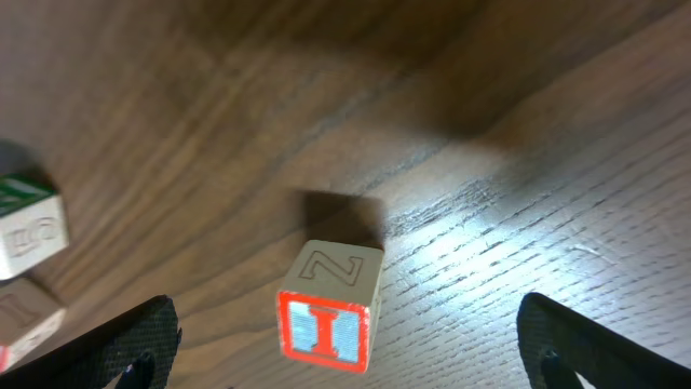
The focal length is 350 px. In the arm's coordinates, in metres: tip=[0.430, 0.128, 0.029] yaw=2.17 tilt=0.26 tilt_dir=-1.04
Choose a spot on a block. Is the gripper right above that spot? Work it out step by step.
Block: pixel (329, 300)
Where the gripper would land: (353, 289)
Gap right in the image ≈ -0.006 m
Gap up in the image ≈ -0.002 m
Image right, in the arm's axes = (cos(yaw), sin(yaw)) = (cos(2.17), sin(2.17)) = (-0.564, 0.826)
Image up, in the arm's axes = (-sin(yaw), cos(yaw)) = (-0.826, -0.564)
Move = gap right × image right + gap up × image up = -0.006 × (-0.564, 0.826) + (-0.002) × (-0.826, -0.564) = (0.005, -0.004) m
Goal = tip + move = (0.430, 0.128) + (0.005, -0.004) = (0.435, 0.124) m
Length of the move = √(0.005² + (-0.004)²) = 0.006 m
Lined up (within 0.02 m)? 0.006 < 0.02, so yes
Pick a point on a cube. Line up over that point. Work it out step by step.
Cube: pixel (32, 313)
Where the gripper would land: (353, 289)
Gap right in the image ≈ -0.178 m
Gap up in the image ≈ -0.065 m
Image right, in the arm's axes = (cos(yaw), sin(yaw)) = (cos(2.17), sin(2.17)) = (-0.564, 0.826)
Image up, in the arm's axes = (-sin(yaw), cos(yaw)) = (-0.826, -0.564)
Move = gap right × image right + gap up × image up = -0.178 × (-0.564, 0.826) + (-0.065) × (-0.826, -0.564) = (0.154, -0.110) m
Goal = tip + move = (0.430, 0.128) + (0.154, -0.110) = (0.584, 0.018) m
Length of the move = √(0.154² + (-0.110)²) = 0.189 m
Lined up before moving (within 0.02 m)? 0.189 ≥ 0.02, so no
